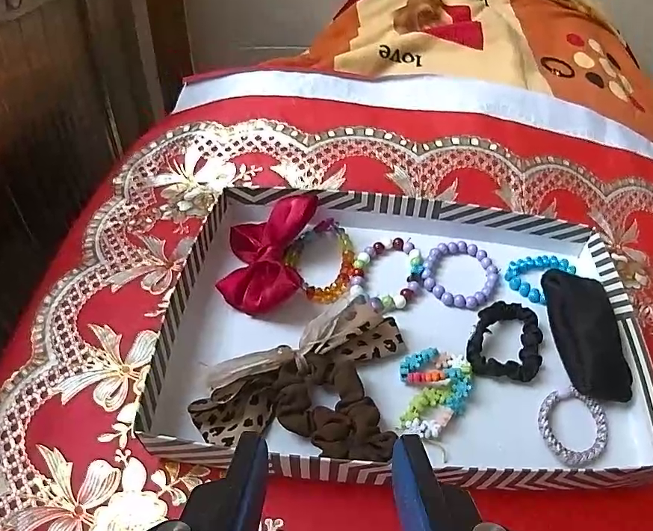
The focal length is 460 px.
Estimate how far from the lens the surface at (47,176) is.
~51.4 cm

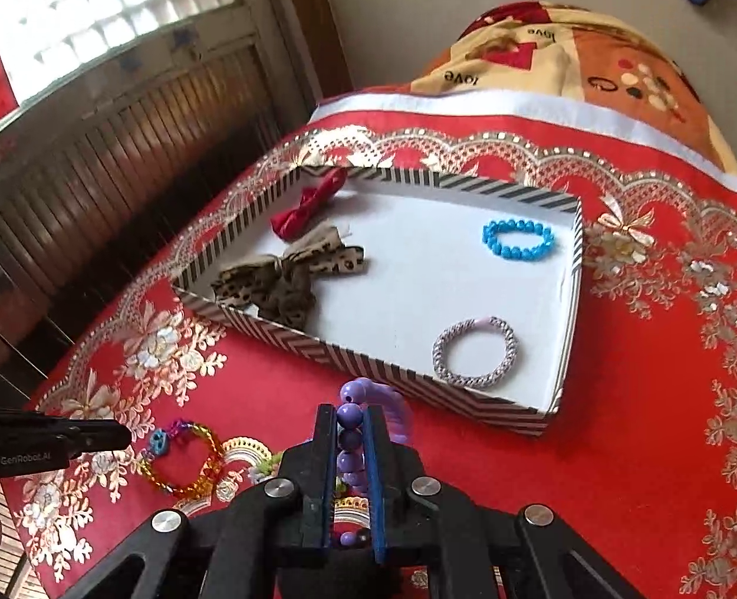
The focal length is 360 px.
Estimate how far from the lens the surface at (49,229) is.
~36.9 cm

